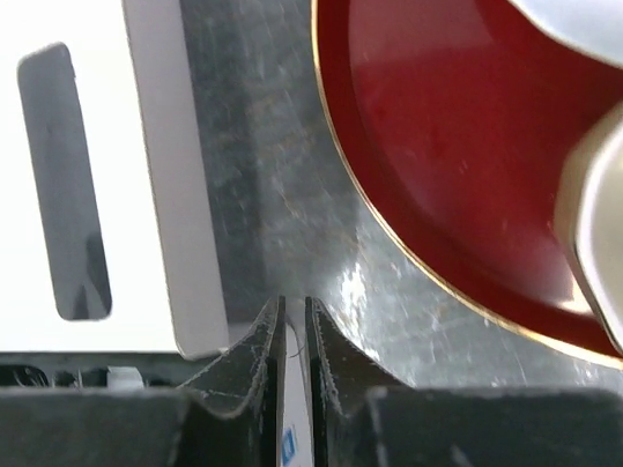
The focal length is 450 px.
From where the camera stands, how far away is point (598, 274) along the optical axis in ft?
0.337

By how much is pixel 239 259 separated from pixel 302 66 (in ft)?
0.384

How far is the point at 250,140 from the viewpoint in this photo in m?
0.265

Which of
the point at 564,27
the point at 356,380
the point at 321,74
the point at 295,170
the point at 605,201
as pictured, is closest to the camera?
the point at 356,380

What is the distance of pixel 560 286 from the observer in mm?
205

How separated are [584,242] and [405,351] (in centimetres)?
15.3

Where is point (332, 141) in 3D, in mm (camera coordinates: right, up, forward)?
(11, 50, 246)

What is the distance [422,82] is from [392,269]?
95 millimetres

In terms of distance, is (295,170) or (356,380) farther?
(295,170)

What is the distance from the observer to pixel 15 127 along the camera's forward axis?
0.256 metres

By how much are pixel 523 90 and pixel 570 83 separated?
19mm

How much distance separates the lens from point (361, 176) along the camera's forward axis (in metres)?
0.218

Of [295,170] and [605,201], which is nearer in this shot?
[605,201]

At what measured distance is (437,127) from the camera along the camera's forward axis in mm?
222

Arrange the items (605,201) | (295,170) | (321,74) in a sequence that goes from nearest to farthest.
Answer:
(605,201), (321,74), (295,170)

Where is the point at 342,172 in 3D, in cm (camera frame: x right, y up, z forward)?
(1.7, 3.3, 24.5)

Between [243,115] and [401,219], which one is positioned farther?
[243,115]

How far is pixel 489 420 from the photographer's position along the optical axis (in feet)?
0.109

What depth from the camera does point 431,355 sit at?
23.7 centimetres

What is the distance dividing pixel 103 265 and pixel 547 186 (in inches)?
8.85

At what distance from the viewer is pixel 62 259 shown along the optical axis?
251 mm

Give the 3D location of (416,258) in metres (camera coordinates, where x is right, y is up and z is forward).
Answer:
(0.048, -0.011, 0.207)

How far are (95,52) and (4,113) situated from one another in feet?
0.266
